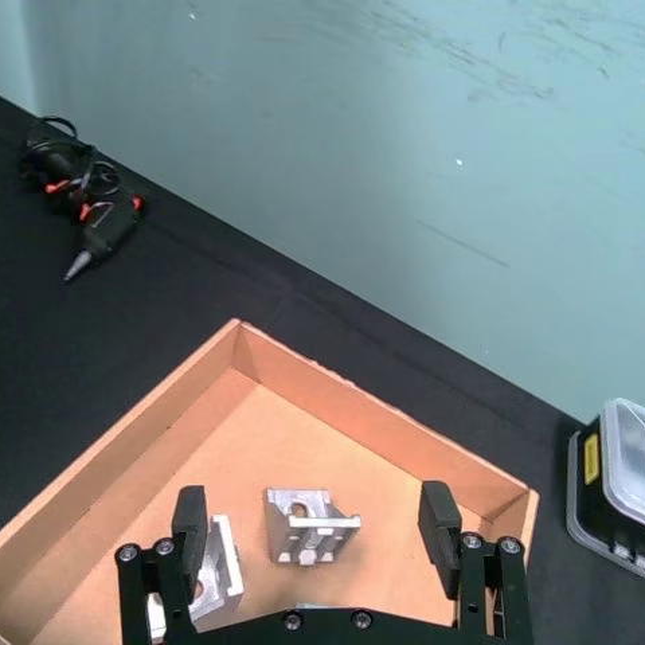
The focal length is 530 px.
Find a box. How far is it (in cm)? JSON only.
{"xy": [637, 464], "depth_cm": 30.4}
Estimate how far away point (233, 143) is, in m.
0.767
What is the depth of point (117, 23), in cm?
77.3
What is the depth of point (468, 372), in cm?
40.5
